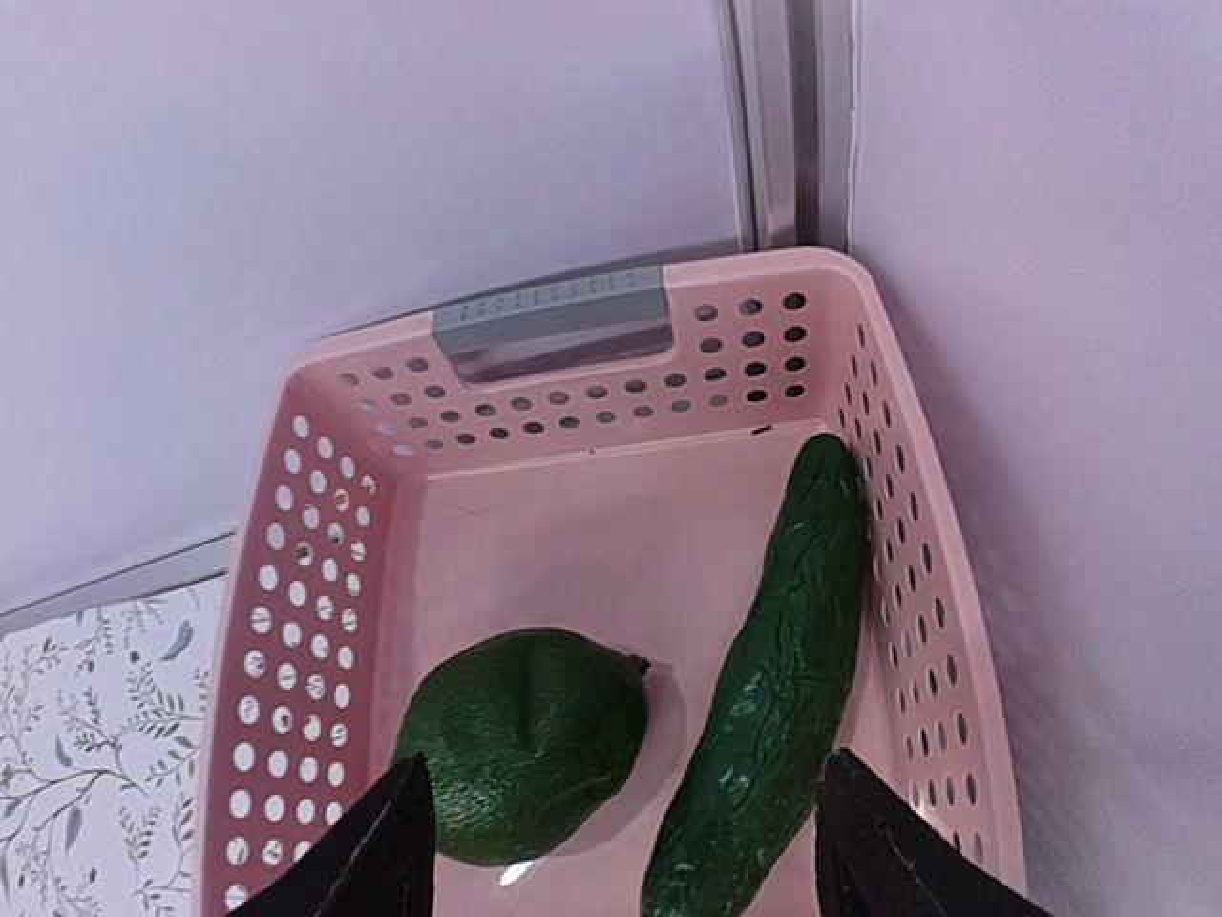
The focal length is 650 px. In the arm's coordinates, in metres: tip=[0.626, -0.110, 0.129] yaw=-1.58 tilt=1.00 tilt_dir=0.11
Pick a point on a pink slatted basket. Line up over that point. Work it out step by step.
Pink slatted basket: at (434, 511)
Going straight down, the gripper lands at: (680, 797)
Offset right in the image: about -0.101 m
Offset up in the image: about 0.118 m
Image right, in the arm's axes = (cos(yaw), sin(yaw)) = (cos(-1.58), sin(-1.58)) = (-0.009, -1.000)
Image up, in the arm's axes = (-sin(yaw), cos(yaw)) = (1.000, -0.009)
Move = offset right * image right + offset up * image up = -0.101 * (-0.009, -1.000) + 0.118 * (1.000, -0.009) = (0.119, 0.100) m
Goal = tip + move = (0.626, -0.110) + (0.119, 0.100) = (0.745, -0.010) m
Length of the move = sqrt(0.119^2 + 0.100^2) = 0.155 m
Lined up to begin with (within 0.02 m)? 0.155 >= 0.02, so no
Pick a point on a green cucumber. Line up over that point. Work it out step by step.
Green cucumber: at (749, 791)
Going straight down, the gripper lands at: (680, 797)
Offset right in the image: about 0.019 m
Offset up in the image: about 0.000 m
Image right, in the arm's axes = (cos(yaw), sin(yaw)) = (cos(-1.58), sin(-1.58)) = (-0.009, -1.000)
Image up, in the arm's axes = (-sin(yaw), cos(yaw)) = (1.000, -0.009)
Move = offset right * image right + offset up * image up = 0.019 * (-0.009, -1.000) + 0.000 * (1.000, -0.009) = (0.000, -0.019) m
Goal = tip + move = (0.626, -0.110) + (0.000, -0.019) = (0.626, -0.129) m
Length of the move = sqrt(0.000^2 + (-0.019)^2) = 0.019 m
Lined up to begin with (within 0.02 m)? 0.019 < 0.02, so yes
